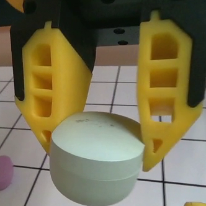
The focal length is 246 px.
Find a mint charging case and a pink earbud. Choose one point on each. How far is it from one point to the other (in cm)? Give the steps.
Mint charging case: at (97, 161), depth: about 8.9 cm
Pink earbud: at (0, 172), depth: about 39.9 cm
Gap across the image: about 13.7 cm
Depth gap = 39.9 - 8.9 = 31.0 cm
Total distance = sqrt(gap across the image^2 + depth gap^2) = sqrt(13.7^2 + 31.0^2) = 33.9 cm
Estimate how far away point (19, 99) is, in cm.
12.3
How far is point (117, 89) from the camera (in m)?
0.589
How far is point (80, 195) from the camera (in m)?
0.095
